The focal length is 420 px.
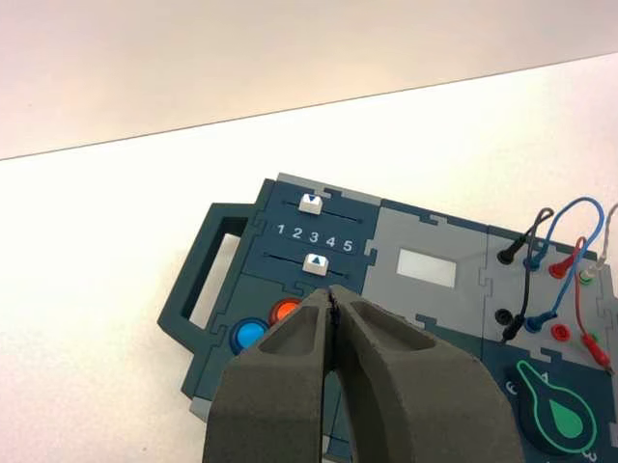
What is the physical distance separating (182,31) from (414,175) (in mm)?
307

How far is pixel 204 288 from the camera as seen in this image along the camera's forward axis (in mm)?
408

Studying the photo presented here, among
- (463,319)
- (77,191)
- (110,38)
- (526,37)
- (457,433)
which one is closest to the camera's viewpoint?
(457,433)

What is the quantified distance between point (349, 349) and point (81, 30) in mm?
426

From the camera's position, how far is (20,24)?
373 mm

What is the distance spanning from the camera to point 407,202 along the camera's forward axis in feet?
1.631

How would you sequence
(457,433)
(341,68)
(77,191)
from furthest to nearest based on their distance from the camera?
(341,68), (77,191), (457,433)

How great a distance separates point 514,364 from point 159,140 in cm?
45.1

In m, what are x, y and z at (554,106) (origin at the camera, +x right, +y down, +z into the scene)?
(0.351, -0.179, 0.602)

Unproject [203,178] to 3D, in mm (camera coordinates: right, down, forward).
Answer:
(-125, -62, 494)

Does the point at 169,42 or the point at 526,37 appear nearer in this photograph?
the point at 169,42

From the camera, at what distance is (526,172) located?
534mm

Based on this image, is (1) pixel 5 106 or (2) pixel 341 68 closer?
(1) pixel 5 106

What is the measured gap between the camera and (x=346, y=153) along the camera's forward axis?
1.736 feet

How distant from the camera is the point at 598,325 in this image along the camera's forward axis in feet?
1.117

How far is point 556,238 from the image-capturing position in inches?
19.12

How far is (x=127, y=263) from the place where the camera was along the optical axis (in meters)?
0.431

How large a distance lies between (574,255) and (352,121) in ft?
1.036

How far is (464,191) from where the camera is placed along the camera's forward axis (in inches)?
20.12

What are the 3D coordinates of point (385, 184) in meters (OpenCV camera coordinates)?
(0.092, -0.057, 0.508)

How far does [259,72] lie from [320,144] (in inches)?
4.45

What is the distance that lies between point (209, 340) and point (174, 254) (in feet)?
0.516
